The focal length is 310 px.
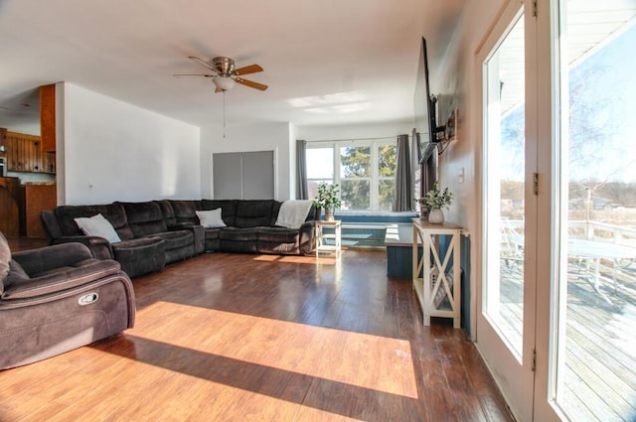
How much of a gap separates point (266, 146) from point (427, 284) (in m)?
4.98

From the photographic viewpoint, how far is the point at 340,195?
6.68 metres

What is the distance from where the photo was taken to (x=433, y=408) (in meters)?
1.44

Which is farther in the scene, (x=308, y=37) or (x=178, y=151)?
(x=178, y=151)

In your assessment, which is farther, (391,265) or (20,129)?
(20,129)

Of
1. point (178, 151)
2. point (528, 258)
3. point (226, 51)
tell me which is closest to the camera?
point (528, 258)

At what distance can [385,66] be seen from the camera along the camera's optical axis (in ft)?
11.8

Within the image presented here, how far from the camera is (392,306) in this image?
281 cm

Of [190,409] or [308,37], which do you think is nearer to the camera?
[190,409]

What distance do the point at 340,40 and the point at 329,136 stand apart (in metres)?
3.70

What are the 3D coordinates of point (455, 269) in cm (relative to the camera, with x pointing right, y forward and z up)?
(106, 238, -45)

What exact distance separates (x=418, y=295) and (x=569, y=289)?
173 cm

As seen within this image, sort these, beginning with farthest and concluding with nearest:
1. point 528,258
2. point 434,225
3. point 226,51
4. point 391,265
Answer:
point 391,265 > point 226,51 > point 434,225 > point 528,258

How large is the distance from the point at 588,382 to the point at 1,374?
2789 millimetres

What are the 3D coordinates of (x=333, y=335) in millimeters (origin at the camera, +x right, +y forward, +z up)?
(111, 2232, -898)

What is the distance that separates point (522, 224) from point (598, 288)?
1.74 ft

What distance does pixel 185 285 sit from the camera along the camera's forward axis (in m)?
3.53

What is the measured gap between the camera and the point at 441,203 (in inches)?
105

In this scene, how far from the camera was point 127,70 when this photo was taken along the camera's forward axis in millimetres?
3662

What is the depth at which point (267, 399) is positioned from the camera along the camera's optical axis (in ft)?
4.99

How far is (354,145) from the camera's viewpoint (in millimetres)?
6582

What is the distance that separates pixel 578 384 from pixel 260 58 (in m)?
3.56

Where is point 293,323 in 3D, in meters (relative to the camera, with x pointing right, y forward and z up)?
(-0.19, 2.45, -0.89)
